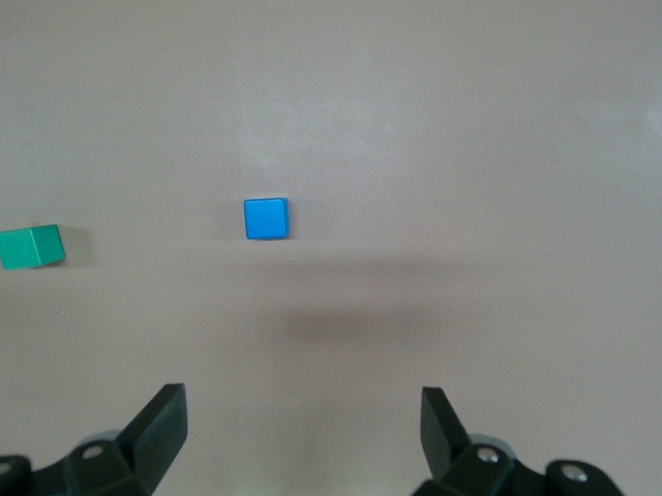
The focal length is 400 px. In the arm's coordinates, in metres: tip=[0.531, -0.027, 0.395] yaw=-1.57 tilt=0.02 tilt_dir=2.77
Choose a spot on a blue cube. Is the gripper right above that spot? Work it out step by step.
Blue cube: pixel (266, 217)
Going straight down, the gripper lands at: (324, 255)
Offset right in the picture ~ -0.071 m
Offset up in the picture ~ 0.056 m
Picture right, in the arm's axes = (cos(yaw), sin(yaw)) = (cos(-1.57), sin(-1.57)) = (0.001, -1.000)
Picture up, in the arm's axes = (-sin(yaw), cos(yaw)) = (1.000, 0.001)
Move = offset right * picture right + offset up * picture up = -0.071 * (0.001, -1.000) + 0.056 * (1.000, 0.001) = (0.056, 0.071) m
New position = tip + move = (0.531, -0.027) + (0.056, 0.071) = (0.587, 0.044) m
Length of the move = sqrt(0.056**2 + 0.071**2) = 0.090 m
Lined up (within 0.02 m)? 0.090 >= 0.02, so no
